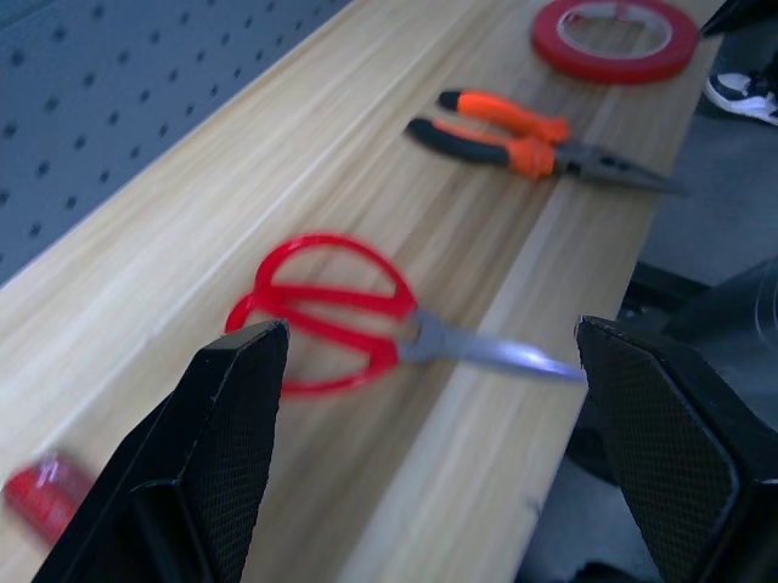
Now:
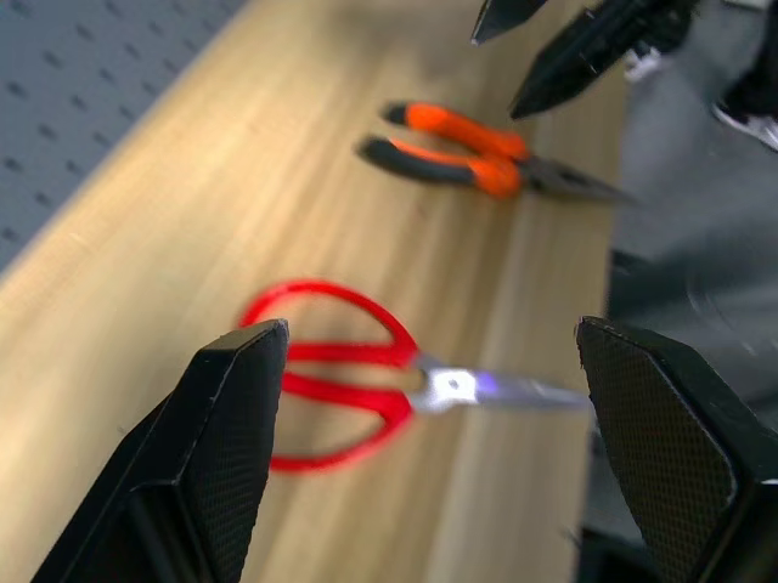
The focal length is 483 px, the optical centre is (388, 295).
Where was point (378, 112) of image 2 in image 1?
[434, 98]
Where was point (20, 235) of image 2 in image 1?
[114, 180]
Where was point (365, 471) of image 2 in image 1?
[344, 405]
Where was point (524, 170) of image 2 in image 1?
[563, 155]
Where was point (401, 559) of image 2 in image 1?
[359, 488]
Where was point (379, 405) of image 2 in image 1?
[373, 349]
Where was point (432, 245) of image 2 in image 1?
[457, 217]
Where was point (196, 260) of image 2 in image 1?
[243, 212]
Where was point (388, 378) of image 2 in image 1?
[386, 327]
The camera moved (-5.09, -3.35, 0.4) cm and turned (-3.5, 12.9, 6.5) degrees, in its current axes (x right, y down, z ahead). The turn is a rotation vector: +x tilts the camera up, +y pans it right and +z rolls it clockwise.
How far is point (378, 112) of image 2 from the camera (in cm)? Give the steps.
Match in image 1: (434, 98)
Lens distortion: small
Without the rotation = (434, 98) rotated by (3.5, -12.9, -6.5) degrees = (299, 63)
Shift in x = 299 − 378 = -79 px
Pixels from centre = 299 − 388 = -89 px
Depth = (focal length × move right − pixels from centre × move ahead) ÷ shift = (483 × (-5.09) − (-89) × 0.4) ÷ (-79) = (-2458.47 − (-35.6)) ÷ (-79) = -2422.87 ÷ (-79) = 30.7 cm
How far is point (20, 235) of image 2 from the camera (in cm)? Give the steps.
Match in image 1: (114, 180)
Lens distortion: small
Without the rotation = (114, 180) rotated by (3.5, -12.9, -6.5) degrees = (-77, 169)
Shift in x = -77 − 20 = -97 px
Pixels from centre = -77 − 388 = -465 px
Depth = (focal length × move right − pixels from centre × move ahead) ÷ shift = (483 × (-5.09) − (-465) × 0.4) ÷ (-97) = (-2458.47 − (-186)) ÷ (-97) = -2272.47 ÷ (-97) = 23.4 cm
